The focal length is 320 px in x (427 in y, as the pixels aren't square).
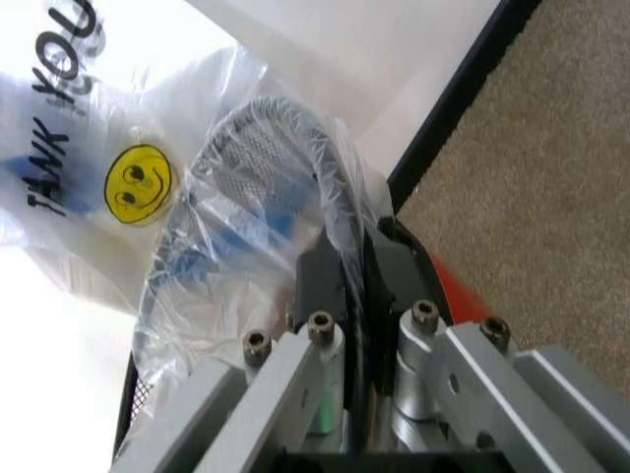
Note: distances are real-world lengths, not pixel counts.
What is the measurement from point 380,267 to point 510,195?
36.9 centimetres

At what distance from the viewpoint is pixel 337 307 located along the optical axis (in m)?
0.093

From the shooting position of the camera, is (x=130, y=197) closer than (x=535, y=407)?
No

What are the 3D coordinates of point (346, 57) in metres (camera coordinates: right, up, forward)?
(0.040, 0.159, 0.374)

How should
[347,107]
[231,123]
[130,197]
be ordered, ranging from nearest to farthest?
[231,123] → [130,197] → [347,107]

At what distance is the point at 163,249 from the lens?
8.73 inches

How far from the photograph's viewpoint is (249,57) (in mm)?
283

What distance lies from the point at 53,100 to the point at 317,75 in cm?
25.8

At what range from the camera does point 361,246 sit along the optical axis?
11.7 cm

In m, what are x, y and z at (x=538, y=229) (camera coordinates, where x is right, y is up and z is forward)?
(0.259, 0.009, 0.362)

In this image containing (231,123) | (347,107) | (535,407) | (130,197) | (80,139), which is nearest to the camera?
(535,407)

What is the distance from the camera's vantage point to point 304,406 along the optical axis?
75mm

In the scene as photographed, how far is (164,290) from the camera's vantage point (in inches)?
9.04

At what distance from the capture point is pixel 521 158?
1.282ft

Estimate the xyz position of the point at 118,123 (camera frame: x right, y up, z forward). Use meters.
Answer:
(-0.180, 0.081, 0.295)

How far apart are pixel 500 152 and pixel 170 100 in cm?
39.3

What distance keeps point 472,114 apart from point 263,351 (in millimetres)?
466

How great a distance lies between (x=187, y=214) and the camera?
0.709 feet

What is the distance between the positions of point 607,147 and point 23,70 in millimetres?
552

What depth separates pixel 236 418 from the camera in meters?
0.061

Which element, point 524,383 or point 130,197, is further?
point 130,197

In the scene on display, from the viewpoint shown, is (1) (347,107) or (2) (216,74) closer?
(2) (216,74)

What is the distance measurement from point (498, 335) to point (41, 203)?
0.366 meters
